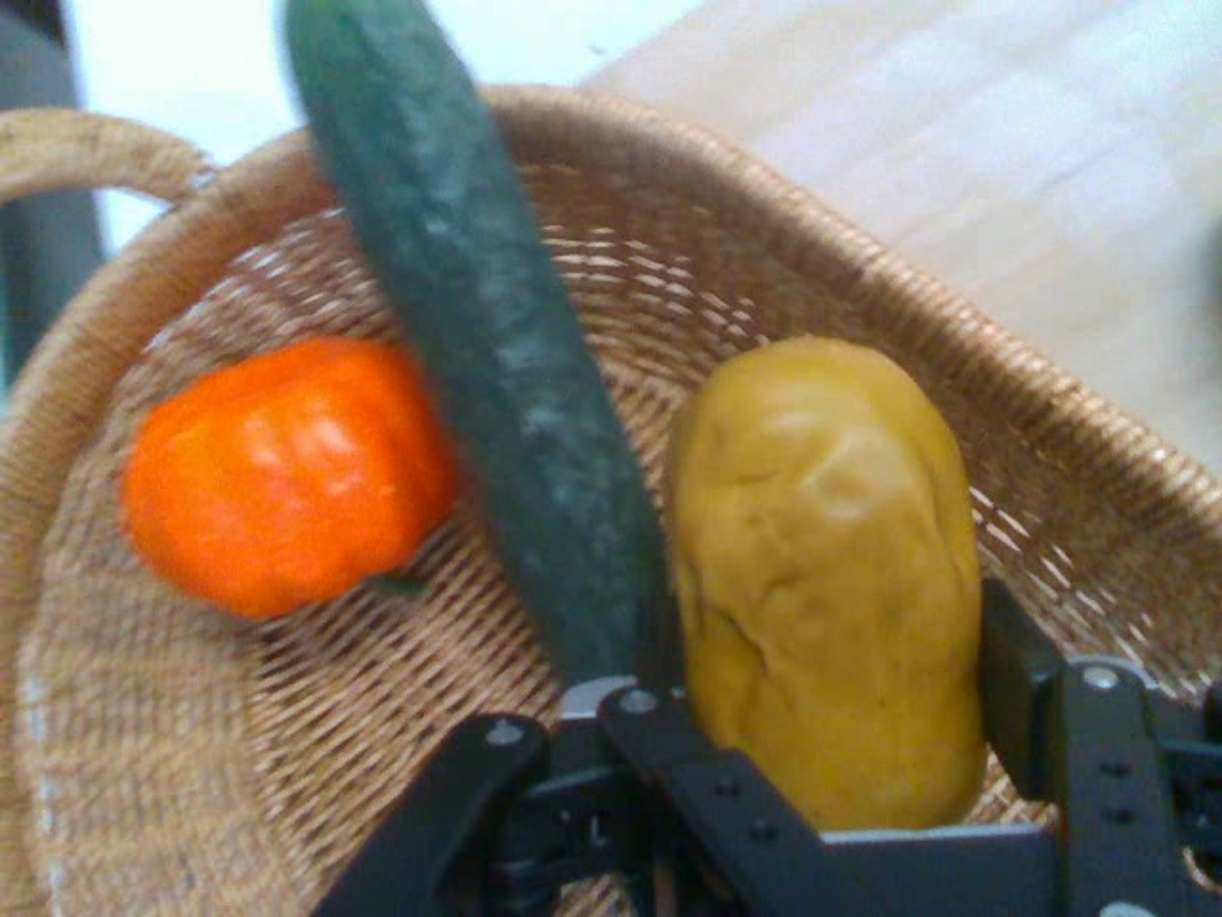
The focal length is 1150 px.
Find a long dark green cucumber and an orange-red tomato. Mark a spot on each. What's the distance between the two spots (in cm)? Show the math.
Long dark green cucumber: at (417, 163), depth ≈ 23.2 cm
Orange-red tomato: at (294, 476), depth ≈ 25.8 cm
Difference in the image plane ≈ 7.1 cm
Depth difference = 25.8 − 23.2 = 2.6 cm
Straight-line distance = √(difference in the image plane² + depth difference²) = √(7.1² + 2.6²) = 7.6 cm
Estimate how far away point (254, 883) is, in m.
0.31
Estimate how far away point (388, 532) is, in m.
0.27
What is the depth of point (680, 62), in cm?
33.3
